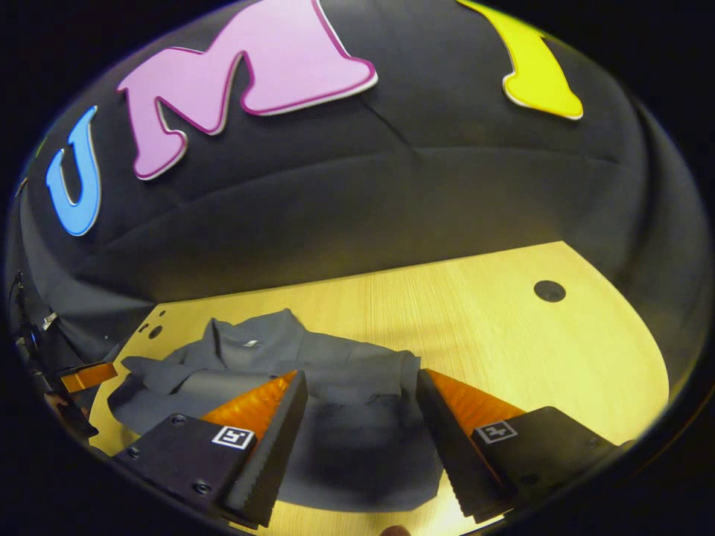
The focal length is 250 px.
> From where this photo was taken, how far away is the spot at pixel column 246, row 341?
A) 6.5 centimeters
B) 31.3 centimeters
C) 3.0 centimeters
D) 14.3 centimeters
B
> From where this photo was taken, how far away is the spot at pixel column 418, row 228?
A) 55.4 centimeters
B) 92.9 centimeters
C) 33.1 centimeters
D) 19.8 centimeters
C
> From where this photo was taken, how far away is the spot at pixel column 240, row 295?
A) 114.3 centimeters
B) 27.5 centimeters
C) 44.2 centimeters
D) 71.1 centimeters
C
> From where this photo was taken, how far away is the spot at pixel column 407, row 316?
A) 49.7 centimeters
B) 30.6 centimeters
B
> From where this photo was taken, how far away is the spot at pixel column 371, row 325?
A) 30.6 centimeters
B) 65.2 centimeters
A
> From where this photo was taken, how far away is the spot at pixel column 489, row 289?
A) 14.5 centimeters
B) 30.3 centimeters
B
